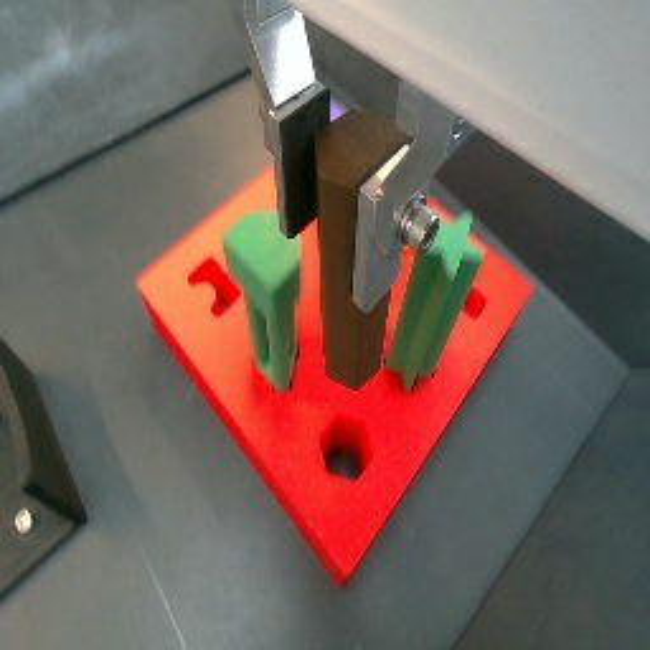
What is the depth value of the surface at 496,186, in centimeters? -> about 39 cm
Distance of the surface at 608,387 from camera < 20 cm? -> no
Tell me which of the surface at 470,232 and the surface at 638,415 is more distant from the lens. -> the surface at 470,232
